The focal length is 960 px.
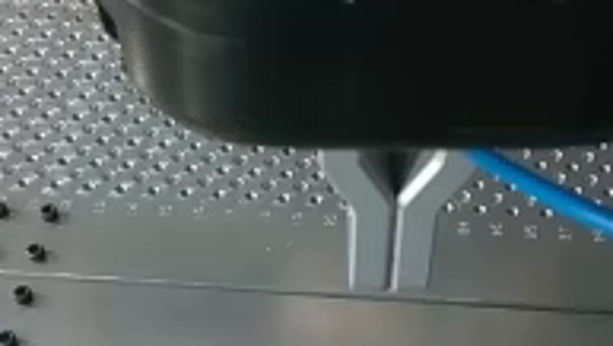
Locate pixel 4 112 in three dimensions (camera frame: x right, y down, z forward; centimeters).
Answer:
(-19.7, -3.9, 63.7)

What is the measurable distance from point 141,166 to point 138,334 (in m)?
0.126

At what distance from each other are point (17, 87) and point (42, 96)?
0.021 metres

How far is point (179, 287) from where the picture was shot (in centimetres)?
54.2

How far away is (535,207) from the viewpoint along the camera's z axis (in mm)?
586

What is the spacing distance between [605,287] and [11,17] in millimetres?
450

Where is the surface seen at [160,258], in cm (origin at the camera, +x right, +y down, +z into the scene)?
(-8.4, 5.0, 55.6)

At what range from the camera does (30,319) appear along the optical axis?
52.6 centimetres

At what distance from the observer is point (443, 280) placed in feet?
1.795

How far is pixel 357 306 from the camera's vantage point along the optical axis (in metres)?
0.534

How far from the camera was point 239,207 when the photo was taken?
583 mm

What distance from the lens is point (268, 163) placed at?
0.609m

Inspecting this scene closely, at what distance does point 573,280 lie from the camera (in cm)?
54.8

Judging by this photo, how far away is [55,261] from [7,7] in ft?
0.798

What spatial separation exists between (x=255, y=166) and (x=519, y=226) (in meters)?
0.166

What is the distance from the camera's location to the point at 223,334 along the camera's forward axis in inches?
20.46

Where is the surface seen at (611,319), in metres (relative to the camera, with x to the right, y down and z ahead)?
(0.169, 0.081, 0.530)
